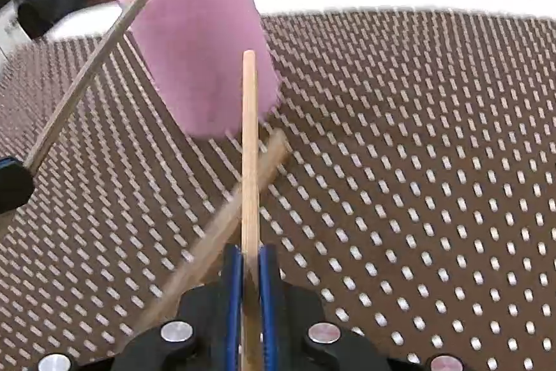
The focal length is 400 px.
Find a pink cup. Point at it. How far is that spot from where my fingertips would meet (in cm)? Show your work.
Where the fingertips would meet: at (252, 267), depth: about 12.9 cm
Pink cup: at (200, 22), depth: about 20.8 cm
Ahead = object depth - fingertip depth = 20.8 - 12.9 = 7.9 cm
Right of the fingertips: about -2.8 cm
Down from the fingertips: about -11.2 cm
Straight-line distance = sqrt(ahead^2 + right^2 + down^2) = sqrt(7.9^2 + (-2.8)^2 + (-11.2)^2) = 14.0 cm
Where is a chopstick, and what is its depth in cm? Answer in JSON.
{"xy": [249, 111], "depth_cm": 16.4}
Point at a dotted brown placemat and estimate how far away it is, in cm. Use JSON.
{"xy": [533, 200], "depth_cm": 16.7}
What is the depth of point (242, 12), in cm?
22.1
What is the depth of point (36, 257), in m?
0.233
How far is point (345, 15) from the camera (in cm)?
33.6
